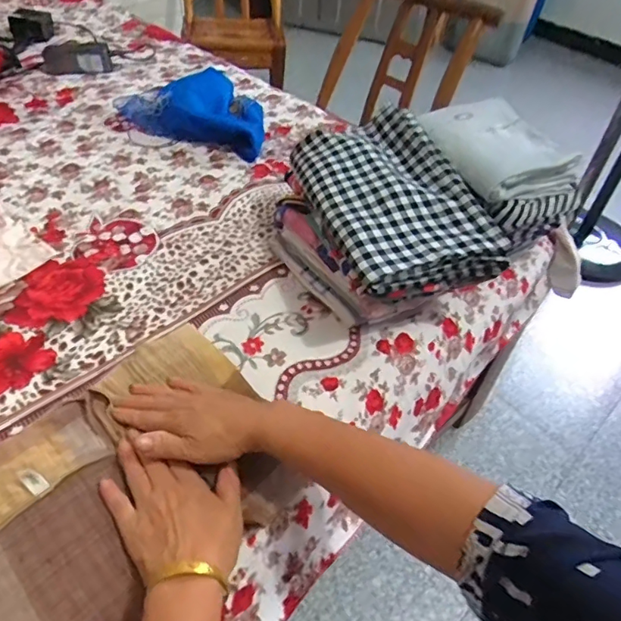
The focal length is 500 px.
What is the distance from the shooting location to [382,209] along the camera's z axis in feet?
1.799

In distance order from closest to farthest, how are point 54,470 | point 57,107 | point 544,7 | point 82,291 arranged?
1. point 54,470
2. point 82,291
3. point 57,107
4. point 544,7

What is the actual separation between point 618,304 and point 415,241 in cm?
111.0

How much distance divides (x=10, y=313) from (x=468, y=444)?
0.860 metres

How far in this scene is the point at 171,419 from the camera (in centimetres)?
44.4

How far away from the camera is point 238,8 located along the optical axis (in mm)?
1698

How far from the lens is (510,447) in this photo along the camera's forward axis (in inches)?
41.07

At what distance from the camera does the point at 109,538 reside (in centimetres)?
40.1

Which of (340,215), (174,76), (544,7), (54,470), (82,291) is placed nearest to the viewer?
(54,470)

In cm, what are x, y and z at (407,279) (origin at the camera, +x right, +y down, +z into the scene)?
(9.6, -3.1, 50.1)

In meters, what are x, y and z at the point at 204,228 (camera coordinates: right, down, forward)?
(-0.149, -0.115, 0.702)

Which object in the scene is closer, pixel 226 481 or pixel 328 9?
pixel 226 481

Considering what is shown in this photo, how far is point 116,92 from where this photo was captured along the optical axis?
95.8 cm

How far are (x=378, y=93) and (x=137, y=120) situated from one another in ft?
1.972

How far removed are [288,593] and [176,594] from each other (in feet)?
0.510

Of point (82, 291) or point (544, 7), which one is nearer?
point (82, 291)

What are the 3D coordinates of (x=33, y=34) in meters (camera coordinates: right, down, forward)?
(-0.598, -0.597, 1.084)

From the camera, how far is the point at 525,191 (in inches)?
22.95

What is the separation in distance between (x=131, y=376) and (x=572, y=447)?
922mm

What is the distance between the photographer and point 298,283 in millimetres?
624

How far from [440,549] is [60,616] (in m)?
0.278

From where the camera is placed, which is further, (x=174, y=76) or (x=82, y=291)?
(x=174, y=76)

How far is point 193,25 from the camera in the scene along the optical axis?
1.649 m
